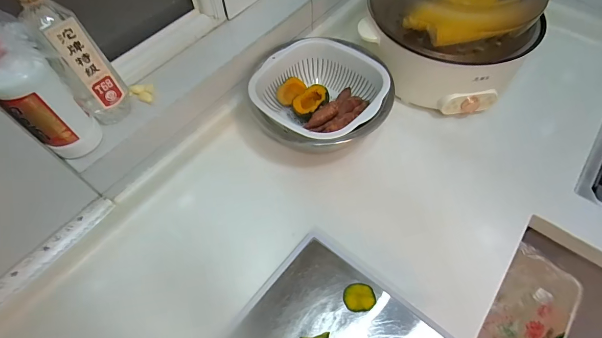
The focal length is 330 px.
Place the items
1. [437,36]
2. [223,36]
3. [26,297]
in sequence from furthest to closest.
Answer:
[223,36] → [437,36] → [26,297]

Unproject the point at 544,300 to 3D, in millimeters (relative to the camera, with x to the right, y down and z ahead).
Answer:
(505, 273, 685)

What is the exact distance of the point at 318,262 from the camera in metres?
0.548

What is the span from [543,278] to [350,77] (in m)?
0.562

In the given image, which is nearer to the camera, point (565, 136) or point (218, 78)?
point (218, 78)

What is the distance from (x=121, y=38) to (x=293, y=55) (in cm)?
32.7

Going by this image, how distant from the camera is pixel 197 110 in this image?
2.159 feet

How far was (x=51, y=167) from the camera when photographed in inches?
18.74

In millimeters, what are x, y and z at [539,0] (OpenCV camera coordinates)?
(434, -307, 599)

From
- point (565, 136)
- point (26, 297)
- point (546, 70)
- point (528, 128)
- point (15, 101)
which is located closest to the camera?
point (15, 101)

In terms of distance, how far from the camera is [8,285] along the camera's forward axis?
50.6 cm

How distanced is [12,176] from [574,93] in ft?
4.239

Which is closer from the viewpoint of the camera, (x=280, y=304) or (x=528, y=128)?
(x=280, y=304)

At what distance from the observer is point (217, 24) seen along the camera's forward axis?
0.701 m

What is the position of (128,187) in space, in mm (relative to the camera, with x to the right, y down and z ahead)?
(-314, 33, 598)

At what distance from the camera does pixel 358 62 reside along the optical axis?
69.5 cm

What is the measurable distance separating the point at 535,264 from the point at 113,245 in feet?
2.638

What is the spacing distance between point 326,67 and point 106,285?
0.602 metres

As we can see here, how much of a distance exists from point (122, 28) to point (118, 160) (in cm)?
23.4

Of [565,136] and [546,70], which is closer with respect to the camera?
[565,136]

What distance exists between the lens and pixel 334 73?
2.397 feet

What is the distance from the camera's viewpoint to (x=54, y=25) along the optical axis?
0.418 meters

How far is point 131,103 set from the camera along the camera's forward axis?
1.891 ft
